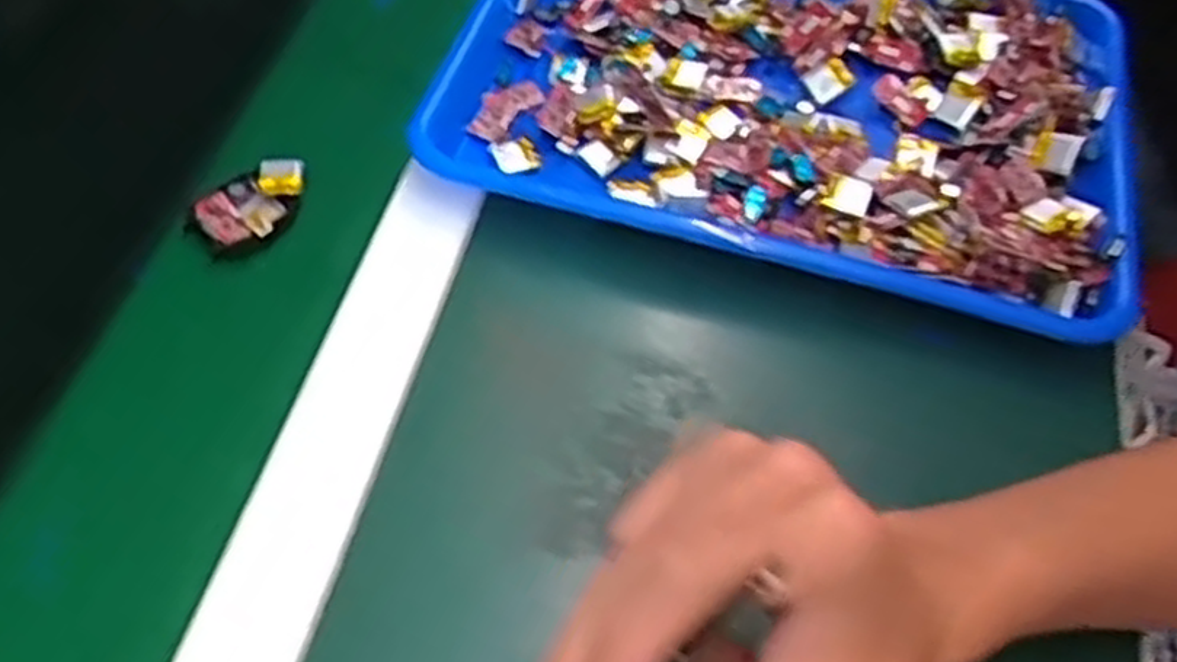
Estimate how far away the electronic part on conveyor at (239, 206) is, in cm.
49.3
